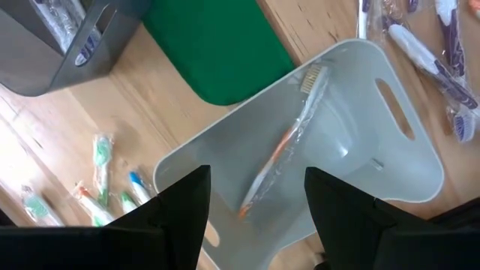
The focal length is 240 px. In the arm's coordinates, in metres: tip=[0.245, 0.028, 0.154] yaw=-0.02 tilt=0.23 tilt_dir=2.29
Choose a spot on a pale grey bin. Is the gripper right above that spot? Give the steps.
Pale grey bin: at (352, 142)
Going straight down, the gripper lands at: (274, 130)
Offset right in the image ~ 0.081 m
Offset up in the image ~ -0.013 m
Image right, in the arm's axes = (cos(yaw), sin(yaw)) = (cos(-0.02), sin(-0.02)) = (1.000, -0.020)
Image up, in the arm's axes = (-sin(yaw), cos(yaw)) = (0.020, 1.000)
Move = offset right * image right + offset up * image up = 0.081 * (1.000, -0.020) + (-0.013) * (0.020, 1.000) = (0.081, -0.015) m
Target = tip + move = (0.245, 0.028) + (0.081, -0.015) = (0.326, 0.013) m
Length of the move = sqrt(0.081**2 + (-0.015)**2) = 0.082 m
Lined up (within 0.02 m)? 0.082 >= 0.02, so no
